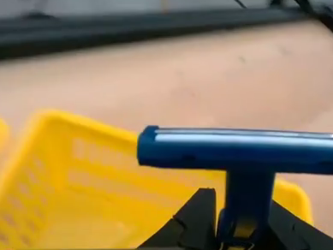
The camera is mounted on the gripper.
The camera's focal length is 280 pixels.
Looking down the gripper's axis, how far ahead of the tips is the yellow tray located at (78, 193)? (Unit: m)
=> ~0.049 m.
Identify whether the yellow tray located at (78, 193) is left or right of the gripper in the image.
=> Left.
